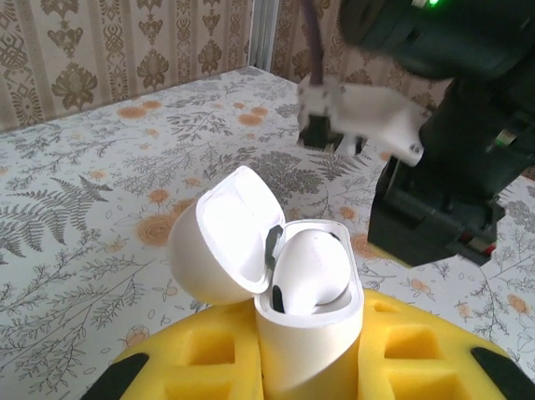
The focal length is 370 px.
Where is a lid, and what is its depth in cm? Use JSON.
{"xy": [217, 241], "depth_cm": 6.4}
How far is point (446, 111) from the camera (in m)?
0.187
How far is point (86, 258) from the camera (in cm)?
32.5
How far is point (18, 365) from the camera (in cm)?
24.5
